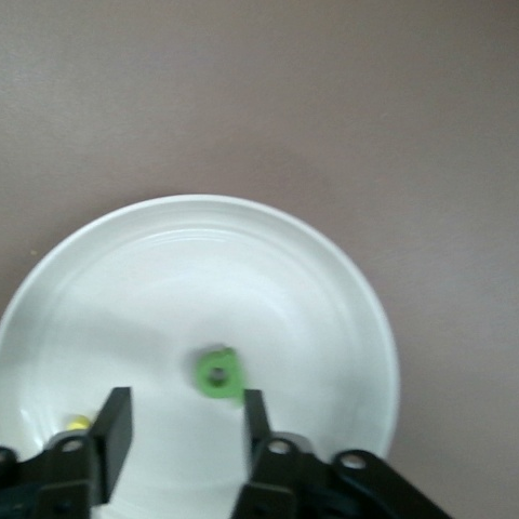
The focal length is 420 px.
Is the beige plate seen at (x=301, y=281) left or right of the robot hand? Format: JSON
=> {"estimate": "right"}
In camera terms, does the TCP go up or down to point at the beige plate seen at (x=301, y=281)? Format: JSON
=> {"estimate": "up"}
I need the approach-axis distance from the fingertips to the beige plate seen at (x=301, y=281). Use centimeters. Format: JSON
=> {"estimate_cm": 5.4}
